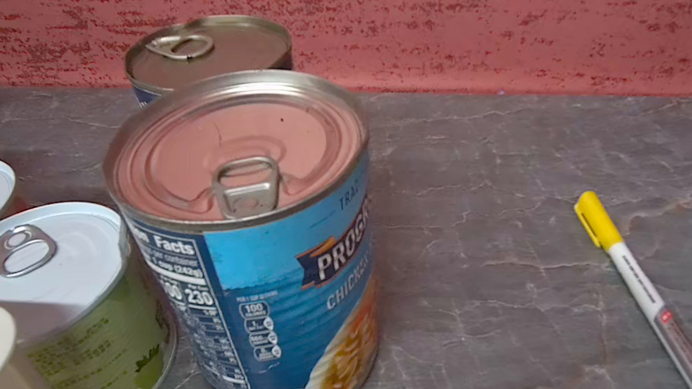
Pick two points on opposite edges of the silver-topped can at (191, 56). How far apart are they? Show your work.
True size ≈ 7.5 cm
Edges: (126, 73), (288, 32)
Size in pixels = √((288 - 126)² + (73 - 32)²) = 167 px
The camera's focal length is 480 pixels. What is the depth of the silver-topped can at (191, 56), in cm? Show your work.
Depth = focal length · true size / size in pixels = 480 · 7.5 / 167 = 21.6 cm
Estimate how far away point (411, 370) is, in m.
0.224
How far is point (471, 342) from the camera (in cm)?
23.4
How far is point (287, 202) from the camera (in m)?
0.141
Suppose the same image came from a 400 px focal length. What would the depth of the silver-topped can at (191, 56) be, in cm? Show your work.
Depth = focal length · true size / size in pixels = 400 · 7.5 / 167 = 18.0 cm
